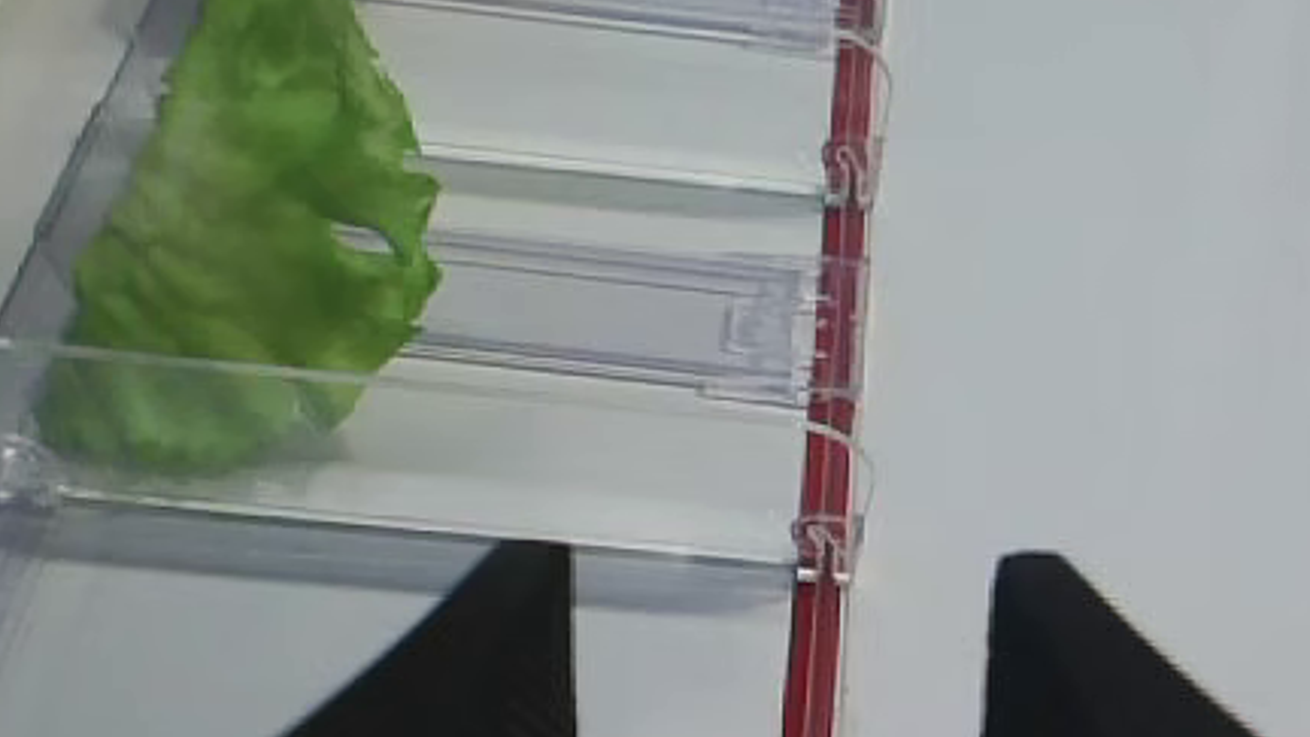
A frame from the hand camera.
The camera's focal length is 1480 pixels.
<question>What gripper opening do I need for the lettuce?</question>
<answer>Approximately 6.4 centimeters.</answer>
